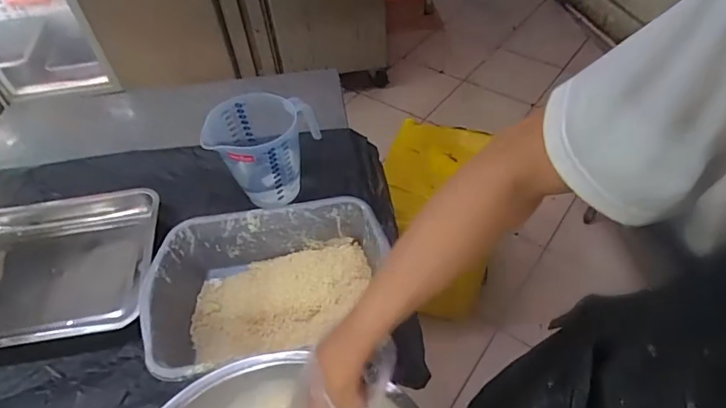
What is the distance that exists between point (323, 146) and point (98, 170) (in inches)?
18.02

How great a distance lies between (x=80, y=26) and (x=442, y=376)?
88.52 inches

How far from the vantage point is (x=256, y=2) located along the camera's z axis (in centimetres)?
228.8

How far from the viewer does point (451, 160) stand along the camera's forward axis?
55.36 inches

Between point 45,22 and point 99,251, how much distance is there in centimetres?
190.3

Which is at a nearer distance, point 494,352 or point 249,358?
point 249,358

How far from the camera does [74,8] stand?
2.262 meters

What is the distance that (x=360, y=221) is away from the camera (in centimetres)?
80.8

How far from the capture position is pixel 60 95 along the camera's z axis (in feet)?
8.053

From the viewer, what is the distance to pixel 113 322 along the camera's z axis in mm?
793

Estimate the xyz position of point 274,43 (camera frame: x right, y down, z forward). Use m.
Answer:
(-0.448, -0.819, 2.482)

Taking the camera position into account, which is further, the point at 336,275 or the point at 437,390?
the point at 437,390

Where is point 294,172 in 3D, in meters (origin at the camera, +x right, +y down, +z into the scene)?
(-0.131, -0.061, 0.944)

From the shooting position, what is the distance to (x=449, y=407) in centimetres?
151.2

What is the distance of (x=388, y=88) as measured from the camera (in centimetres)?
269.1

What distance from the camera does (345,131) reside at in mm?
1060

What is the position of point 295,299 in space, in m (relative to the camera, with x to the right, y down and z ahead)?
(-0.105, 0.152, 0.765)

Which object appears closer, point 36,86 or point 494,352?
point 494,352

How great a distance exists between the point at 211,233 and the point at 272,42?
1.909 metres

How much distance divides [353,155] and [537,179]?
0.669m

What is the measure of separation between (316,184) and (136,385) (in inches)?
18.70

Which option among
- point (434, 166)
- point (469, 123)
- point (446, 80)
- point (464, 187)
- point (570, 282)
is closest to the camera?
point (464, 187)

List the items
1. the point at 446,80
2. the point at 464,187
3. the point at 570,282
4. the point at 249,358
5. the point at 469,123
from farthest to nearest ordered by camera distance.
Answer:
1. the point at 446,80
2. the point at 469,123
3. the point at 570,282
4. the point at 249,358
5. the point at 464,187
